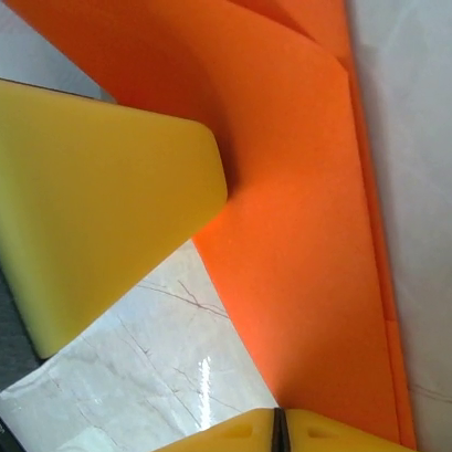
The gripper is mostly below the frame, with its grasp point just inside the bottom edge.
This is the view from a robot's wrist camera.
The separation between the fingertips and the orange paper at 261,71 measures 7.0 cm.
